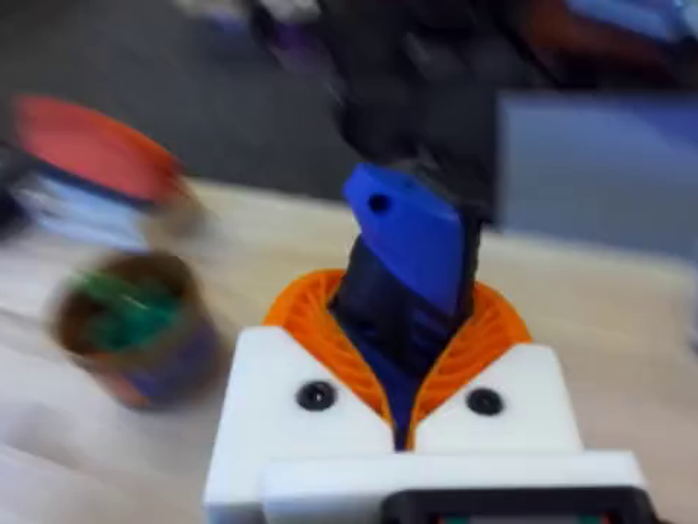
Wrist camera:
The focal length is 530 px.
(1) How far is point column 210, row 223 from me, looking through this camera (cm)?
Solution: 75 cm.
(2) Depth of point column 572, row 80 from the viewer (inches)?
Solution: Its depth is about 53 in.
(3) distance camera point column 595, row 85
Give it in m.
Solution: The depth is 1.31 m.
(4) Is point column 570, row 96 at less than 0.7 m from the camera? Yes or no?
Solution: No.
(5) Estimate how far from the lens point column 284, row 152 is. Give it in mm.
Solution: 2564 mm.
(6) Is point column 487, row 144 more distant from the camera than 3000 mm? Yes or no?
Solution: No.
